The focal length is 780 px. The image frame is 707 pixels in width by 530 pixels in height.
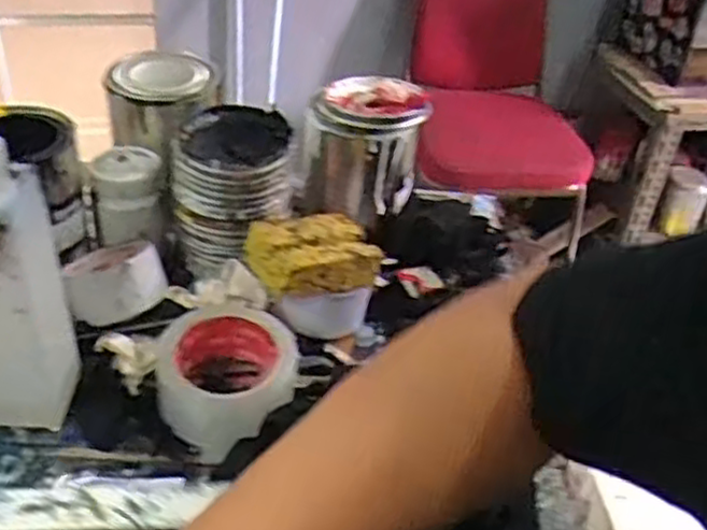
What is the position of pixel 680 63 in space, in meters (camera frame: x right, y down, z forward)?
(0.773, -0.476, 1.876)

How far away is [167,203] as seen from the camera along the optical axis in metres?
0.692

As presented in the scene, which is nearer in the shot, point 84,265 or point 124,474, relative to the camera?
point 124,474

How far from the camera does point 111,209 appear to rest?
678 mm

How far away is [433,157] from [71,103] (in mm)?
1113

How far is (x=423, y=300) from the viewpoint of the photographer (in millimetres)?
743

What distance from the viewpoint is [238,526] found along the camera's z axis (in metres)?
0.303

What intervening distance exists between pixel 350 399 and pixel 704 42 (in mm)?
1994

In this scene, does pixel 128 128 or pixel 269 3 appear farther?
pixel 269 3

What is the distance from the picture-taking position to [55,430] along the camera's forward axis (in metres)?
0.572

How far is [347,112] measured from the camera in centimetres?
72.3

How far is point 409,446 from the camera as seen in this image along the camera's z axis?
35.0 centimetres

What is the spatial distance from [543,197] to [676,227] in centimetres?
52.8

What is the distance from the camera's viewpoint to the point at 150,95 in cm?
69.8

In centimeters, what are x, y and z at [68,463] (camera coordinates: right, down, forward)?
(-20.8, 14.5, 56.7)

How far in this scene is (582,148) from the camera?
1901 millimetres

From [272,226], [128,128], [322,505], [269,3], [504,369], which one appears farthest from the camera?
[269,3]

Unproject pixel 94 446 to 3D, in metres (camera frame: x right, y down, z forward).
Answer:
(-0.190, 0.133, 0.571)

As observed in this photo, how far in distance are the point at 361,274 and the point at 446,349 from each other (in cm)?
26.5

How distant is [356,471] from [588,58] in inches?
82.67

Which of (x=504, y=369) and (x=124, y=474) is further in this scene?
(x=124, y=474)

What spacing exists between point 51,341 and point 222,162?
202 mm

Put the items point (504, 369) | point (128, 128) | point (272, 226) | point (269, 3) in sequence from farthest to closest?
point (269, 3) → point (128, 128) → point (272, 226) → point (504, 369)
